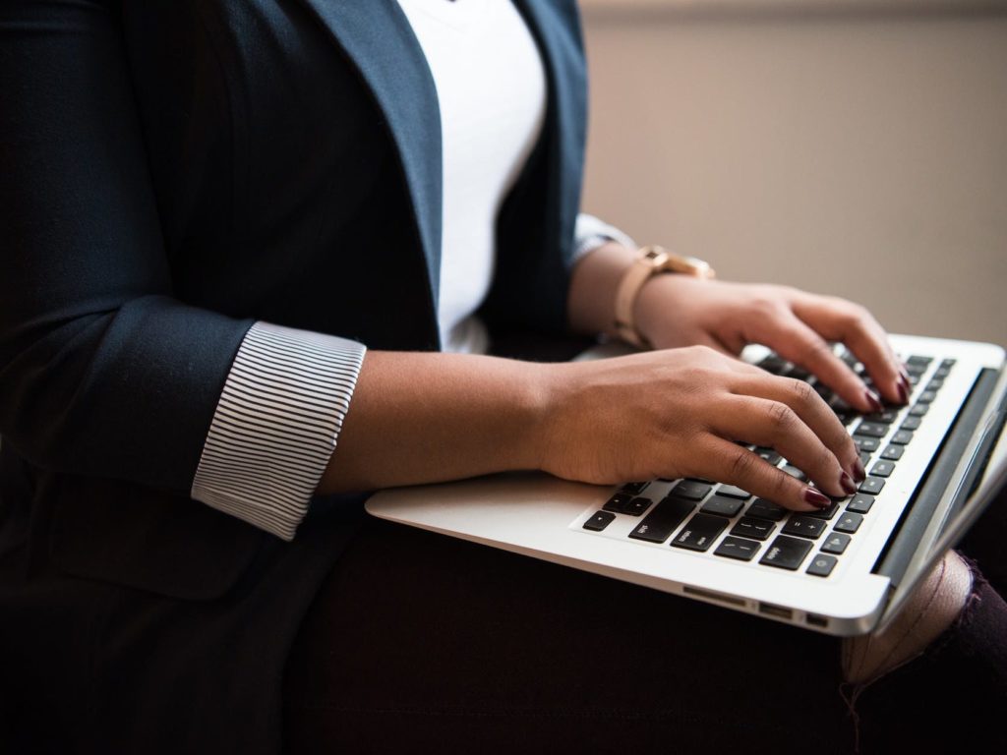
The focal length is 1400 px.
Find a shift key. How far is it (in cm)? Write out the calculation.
Position in the image: (663, 519)
Edge pixels: (634, 539), (689, 500)
Size in pixels = sqrt((689 - 634)**2 + (539 - 500)**2) = 67 px
Physical size ~ 3.2 cm
Depth = focal length * physical size / size in pixels = 1400 * 3.2 / 67 = 66.9 cm
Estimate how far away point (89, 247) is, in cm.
68.1
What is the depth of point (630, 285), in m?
0.978
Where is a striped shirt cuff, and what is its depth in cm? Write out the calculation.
Position in the image: (276, 425)
Edge pixels: (240, 517), (312, 332)
Size in pixels = sqrt((312 - 240)**2 + (517 - 332)**2) = 199 px
Physical size ~ 9.9 cm
Depth = focal length * physical size / size in pixels = 1400 * 9.9 / 199 = 69.6 cm
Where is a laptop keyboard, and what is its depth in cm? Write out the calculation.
Position in the image: (770, 520)
Edge pixels: (589, 530), (952, 367)
Size in pixels = sqrt((952 - 589)**2 + (530 - 367)**2) = 398 px
Physical size ~ 19.1 cm
Depth = focal length * physical size / size in pixels = 1400 * 19.1 / 398 = 67.2 cm
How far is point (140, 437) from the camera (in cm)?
68.7
